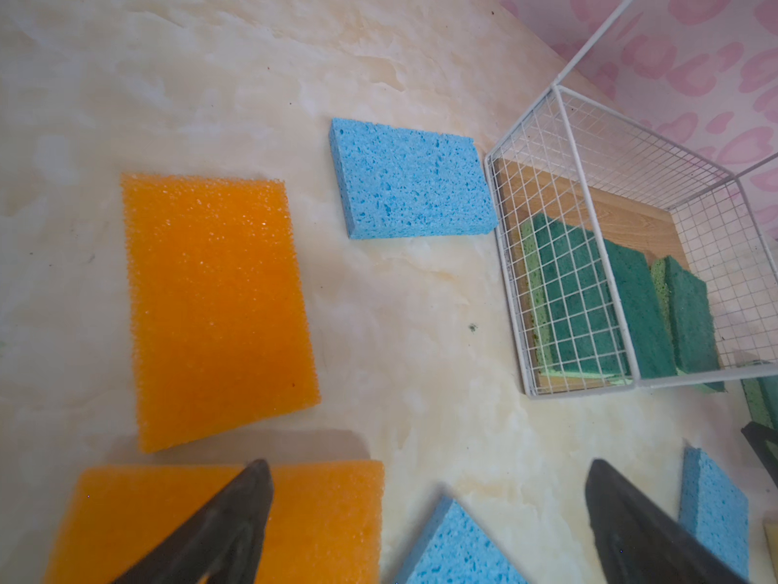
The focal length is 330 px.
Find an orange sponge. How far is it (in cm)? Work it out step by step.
Location: (221, 349)
Endpoints: (212, 179), (230, 428)
Size in the image = sqrt((230 - 212)**2 + (428 - 179)**2) = 250 px
True size ~ 11.2 cm
Distance from the camera = focal length * true size / size in the image = 330 * 11.2 / 250 = 14.8 cm
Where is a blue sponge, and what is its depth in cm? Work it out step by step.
Location: (410, 175)
Endpoints: (411, 129), (415, 236)
Size in the image = sqrt((415 - 411)**2 + (236 - 129)**2) = 107 px
True size ~ 7.8 cm
Distance from the camera = focal length * true size / size in the image = 330 * 7.8 / 107 = 24.1 cm
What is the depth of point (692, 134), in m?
0.538
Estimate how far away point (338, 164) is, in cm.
21.4
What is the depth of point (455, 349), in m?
0.225
